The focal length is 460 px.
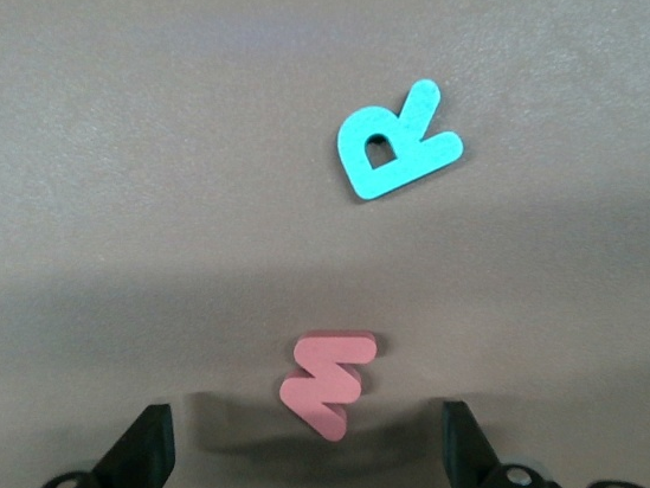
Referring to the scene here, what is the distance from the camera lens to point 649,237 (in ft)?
0.451

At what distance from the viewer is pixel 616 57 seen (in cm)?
13.2

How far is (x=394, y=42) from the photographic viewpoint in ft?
0.450

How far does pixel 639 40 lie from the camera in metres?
0.131

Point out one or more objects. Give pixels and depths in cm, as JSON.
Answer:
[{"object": "red letter", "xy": [329, 381], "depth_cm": 14.5}]

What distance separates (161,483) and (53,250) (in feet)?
0.273

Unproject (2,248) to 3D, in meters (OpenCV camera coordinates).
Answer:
(-0.109, 0.001, 0.157)

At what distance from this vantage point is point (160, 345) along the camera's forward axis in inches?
6.17

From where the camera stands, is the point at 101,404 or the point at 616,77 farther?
the point at 101,404

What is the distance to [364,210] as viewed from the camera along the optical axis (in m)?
0.145

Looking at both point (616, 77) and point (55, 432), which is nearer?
point (616, 77)

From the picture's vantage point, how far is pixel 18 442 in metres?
0.166

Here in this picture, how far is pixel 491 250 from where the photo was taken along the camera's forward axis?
143mm

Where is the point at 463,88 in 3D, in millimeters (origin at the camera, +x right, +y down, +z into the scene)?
(42, -47, 137)

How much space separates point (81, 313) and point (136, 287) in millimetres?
22

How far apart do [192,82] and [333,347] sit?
9.4cm

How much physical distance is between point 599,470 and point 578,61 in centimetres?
13.2
